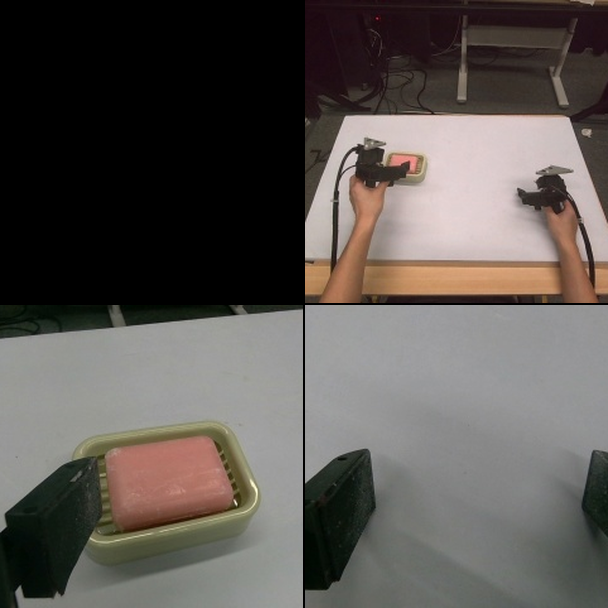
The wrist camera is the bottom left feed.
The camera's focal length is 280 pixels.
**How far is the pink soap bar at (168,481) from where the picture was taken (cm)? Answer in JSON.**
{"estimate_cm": 17.1}

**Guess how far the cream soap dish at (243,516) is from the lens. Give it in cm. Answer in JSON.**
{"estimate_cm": 17.3}

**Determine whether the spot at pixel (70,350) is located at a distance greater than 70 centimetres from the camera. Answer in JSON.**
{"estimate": false}

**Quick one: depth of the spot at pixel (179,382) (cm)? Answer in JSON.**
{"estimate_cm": 28.8}

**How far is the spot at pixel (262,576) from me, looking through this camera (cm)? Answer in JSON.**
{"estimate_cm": 18.1}

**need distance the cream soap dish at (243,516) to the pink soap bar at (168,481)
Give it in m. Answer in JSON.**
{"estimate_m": 0.054}

